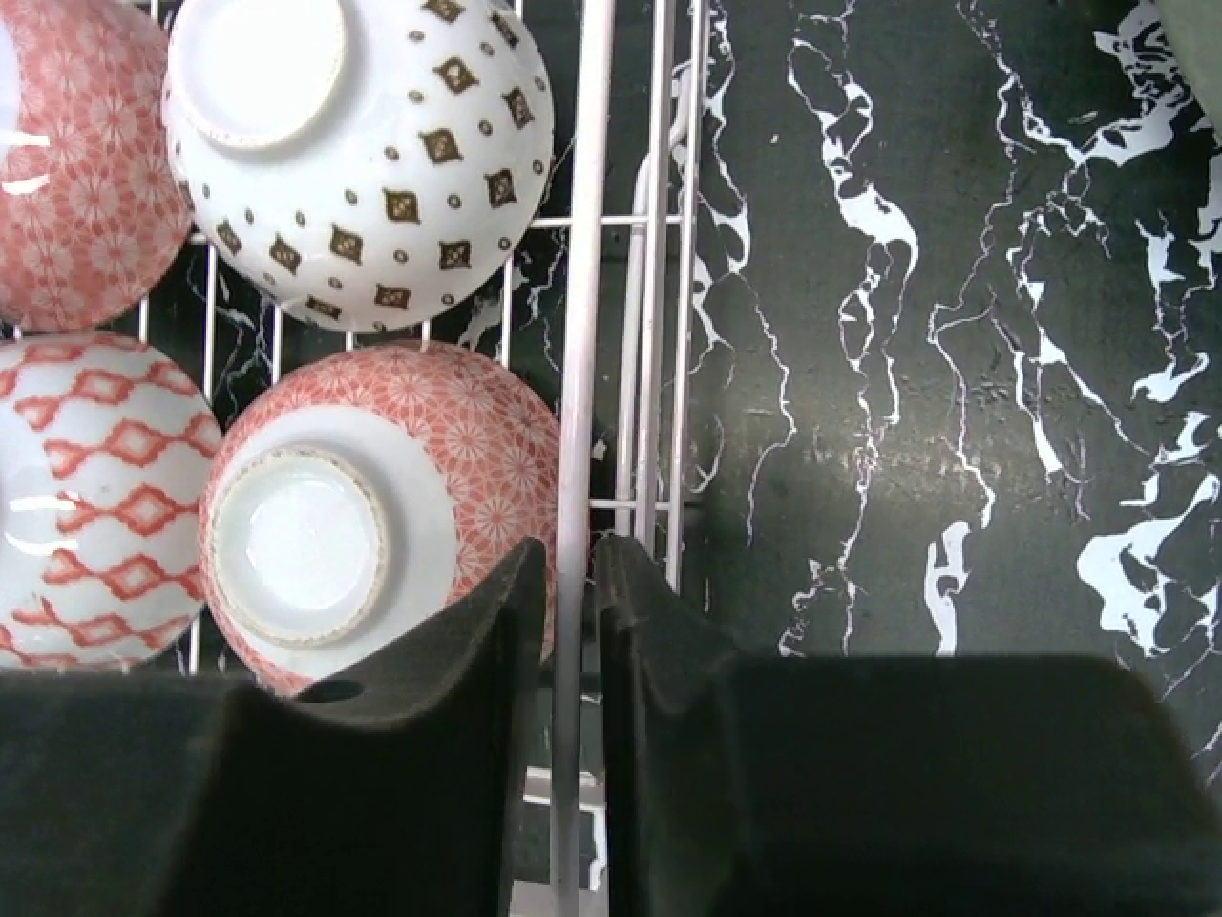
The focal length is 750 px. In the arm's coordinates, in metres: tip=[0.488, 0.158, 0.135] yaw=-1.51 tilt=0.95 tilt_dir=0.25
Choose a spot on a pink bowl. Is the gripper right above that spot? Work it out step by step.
Pink bowl: pixel (96, 218)
Where the gripper would land: (660, 530)
Gap right in the image ≈ -0.160 m
Gap up in the image ≈ 0.096 m
Image right, in the arm's axes = (cos(yaw), sin(yaw)) = (cos(-1.51), sin(-1.51)) = (0.061, -0.998)
Image up, in the arm's axes = (-sin(yaw), cos(yaw)) = (0.998, 0.061)
Move = gap right × image right + gap up × image up = -0.160 × (0.061, -0.998) + 0.096 × (0.998, 0.061) = (0.086, 0.166) m
New position = tip + move = (0.488, 0.158) + (0.086, 0.166) = (0.574, 0.324) m
Distance to move = √(0.086² + 0.166²) = 0.187 m
Lined up (within 0.02 m)? 0.187 ≥ 0.02, so no
